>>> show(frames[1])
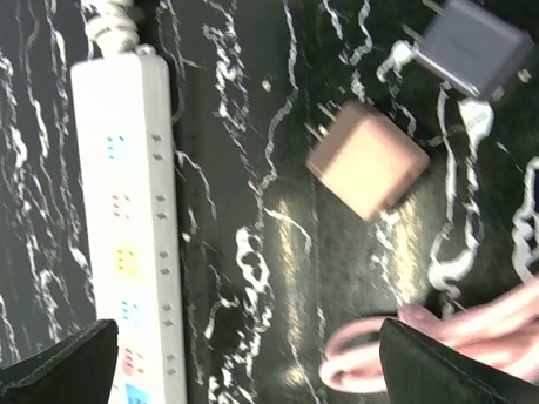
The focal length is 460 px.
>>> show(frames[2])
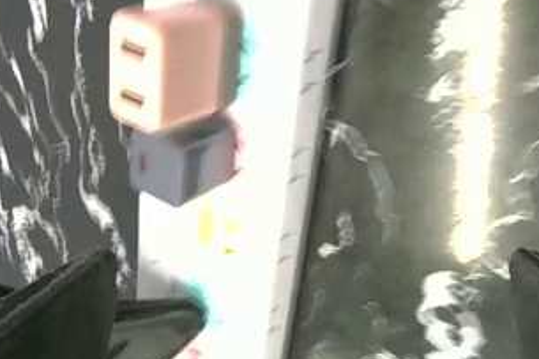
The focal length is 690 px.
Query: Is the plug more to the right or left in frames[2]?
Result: left
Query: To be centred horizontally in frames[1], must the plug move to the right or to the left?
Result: left
